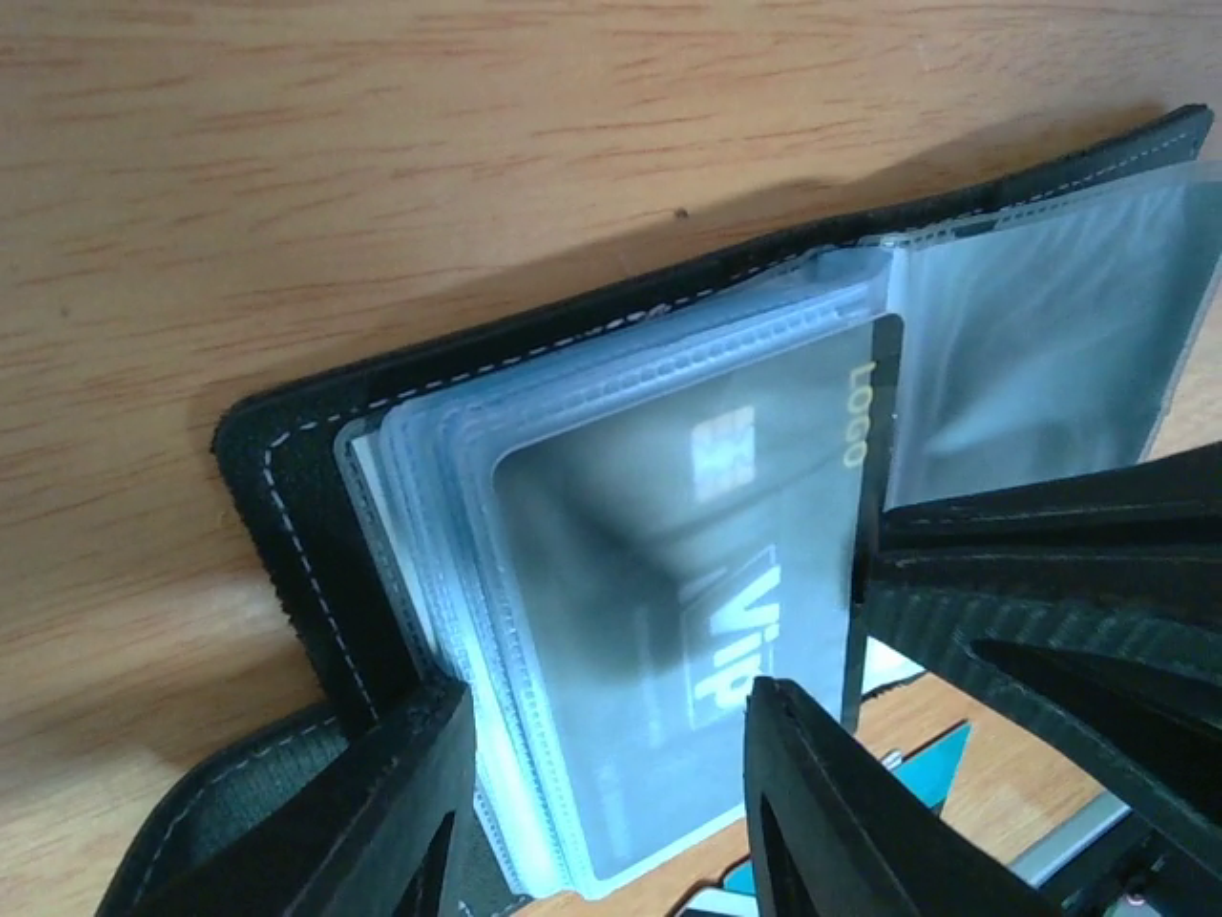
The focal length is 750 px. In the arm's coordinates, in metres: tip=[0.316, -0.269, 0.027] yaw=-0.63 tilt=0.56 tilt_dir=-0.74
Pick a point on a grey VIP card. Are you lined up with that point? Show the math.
Grey VIP card: pixel (680, 530)
Going straight down, the gripper lands at: (598, 702)
Gap right in the image ≈ 0.011 m
Gap up in the image ≈ 0.024 m
Image right, in the arm's axes = (cos(yaw), sin(yaw)) = (cos(-0.63), sin(-0.63)) = (0.808, -0.589)
Image up, in the arm's axes = (-sin(yaw), cos(yaw)) = (0.589, 0.808)
Move = gap right · image right + gap up · image up = 0.011 · (0.808, -0.589) + 0.024 · (0.589, 0.808) = (0.023, 0.013) m
Goal = tip + move = (0.316, -0.269) + (0.023, 0.013) = (0.339, -0.256) m
Distance to move = √(0.023² + 0.013²) = 0.026 m
Lined up (within 0.02 m)? 0.026 ≥ 0.02, so no
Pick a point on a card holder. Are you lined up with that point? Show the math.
Card holder: pixel (294, 472)
Going straight down, the gripper lands at: (598, 702)
Gap right in the image ≈ -0.028 m
Gap up in the image ≈ 0.039 m
Image right, in the arm's axes = (cos(yaw), sin(yaw)) = (cos(-0.63), sin(-0.63)) = (0.808, -0.589)
Image up, in the arm's axes = (-sin(yaw), cos(yaw)) = (0.589, 0.808)
Move = gap right · image right + gap up · image up = -0.028 · (0.808, -0.589) + 0.039 · (0.589, 0.808) = (0.000, 0.048) m
Goal = tip + move = (0.316, -0.269) + (0.000, 0.048) = (0.316, -0.221) m
Distance to move = √(0.000² + 0.048²) = 0.048 m
Lined up (within 0.02 m)? 0.048 ≥ 0.02, so no
